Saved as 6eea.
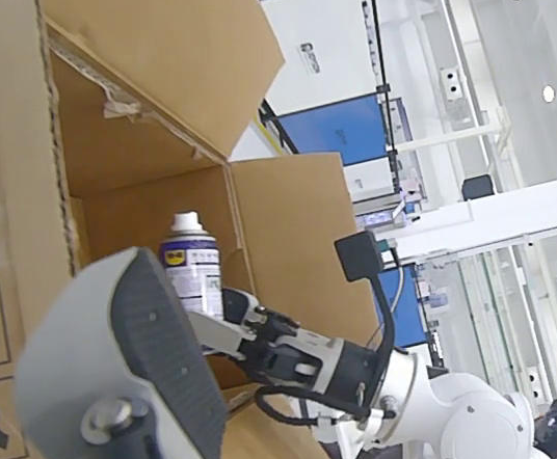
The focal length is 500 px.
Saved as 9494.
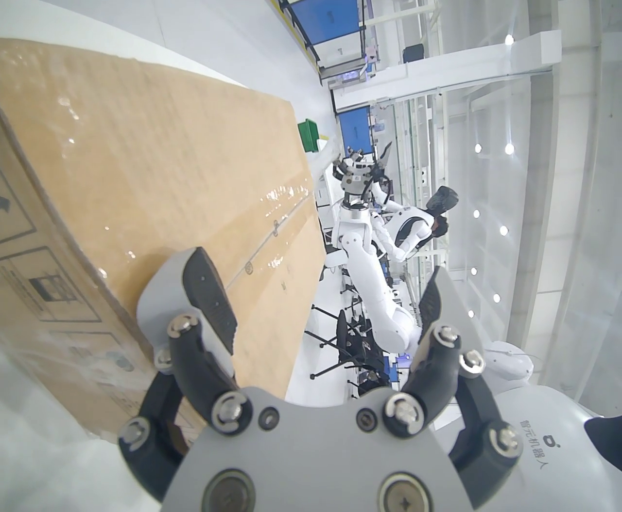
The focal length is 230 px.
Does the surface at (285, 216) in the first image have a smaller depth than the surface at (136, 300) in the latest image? no
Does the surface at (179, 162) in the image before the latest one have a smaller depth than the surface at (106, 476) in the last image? no
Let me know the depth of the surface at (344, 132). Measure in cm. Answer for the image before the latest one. 460.7 cm
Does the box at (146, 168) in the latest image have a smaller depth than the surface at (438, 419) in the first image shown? yes
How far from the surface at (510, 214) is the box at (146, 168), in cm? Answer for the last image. 627.4 cm
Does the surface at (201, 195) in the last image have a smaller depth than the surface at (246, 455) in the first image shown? yes
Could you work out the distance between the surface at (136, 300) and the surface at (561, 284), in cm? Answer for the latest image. 619.1 cm
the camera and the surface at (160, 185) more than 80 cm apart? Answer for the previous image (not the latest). no
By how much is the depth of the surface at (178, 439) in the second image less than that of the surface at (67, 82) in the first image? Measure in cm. 25.6 cm
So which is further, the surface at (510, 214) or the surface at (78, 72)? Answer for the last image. the surface at (510, 214)
